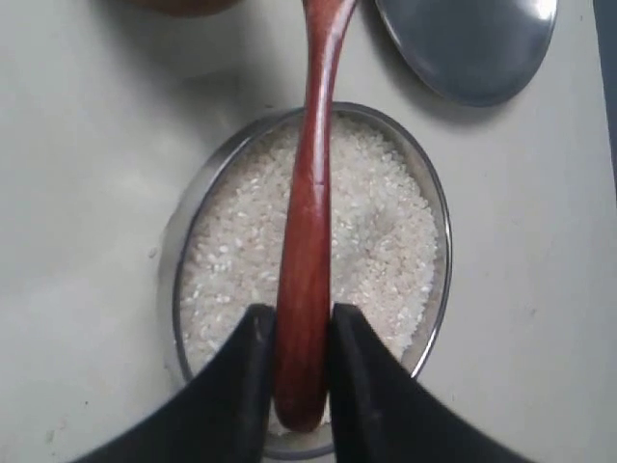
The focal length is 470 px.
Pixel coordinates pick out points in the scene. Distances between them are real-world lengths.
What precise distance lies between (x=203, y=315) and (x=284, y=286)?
0.067m

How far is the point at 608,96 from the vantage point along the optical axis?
0.471 meters

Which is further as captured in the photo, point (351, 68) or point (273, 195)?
point (351, 68)

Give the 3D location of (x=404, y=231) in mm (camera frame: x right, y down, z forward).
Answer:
(45, 9, 223)

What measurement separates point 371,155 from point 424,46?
125 mm

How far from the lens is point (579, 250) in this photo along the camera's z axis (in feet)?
1.521

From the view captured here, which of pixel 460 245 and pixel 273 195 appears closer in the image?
pixel 273 195

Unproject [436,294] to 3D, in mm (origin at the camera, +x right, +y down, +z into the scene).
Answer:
(62, 40, 230)

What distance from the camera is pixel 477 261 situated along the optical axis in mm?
362

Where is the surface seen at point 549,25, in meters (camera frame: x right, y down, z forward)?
(0.180, -0.138, 0.356)

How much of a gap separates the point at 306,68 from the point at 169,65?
0.074 m

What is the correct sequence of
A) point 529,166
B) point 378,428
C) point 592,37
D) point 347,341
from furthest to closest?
point 592,37 → point 529,166 → point 347,341 → point 378,428

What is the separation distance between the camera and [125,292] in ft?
0.665

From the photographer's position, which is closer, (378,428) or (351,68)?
(378,428)

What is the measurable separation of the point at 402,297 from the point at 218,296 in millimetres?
97

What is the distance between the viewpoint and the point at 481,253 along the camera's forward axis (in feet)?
1.195

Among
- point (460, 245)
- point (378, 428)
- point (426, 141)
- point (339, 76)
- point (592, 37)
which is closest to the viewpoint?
point (378, 428)

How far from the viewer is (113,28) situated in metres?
0.195

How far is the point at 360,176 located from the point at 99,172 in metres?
0.107

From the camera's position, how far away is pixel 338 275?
0.639ft

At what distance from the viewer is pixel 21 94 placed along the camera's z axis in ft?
0.582

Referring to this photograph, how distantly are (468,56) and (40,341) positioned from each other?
294mm

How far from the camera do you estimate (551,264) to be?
432mm
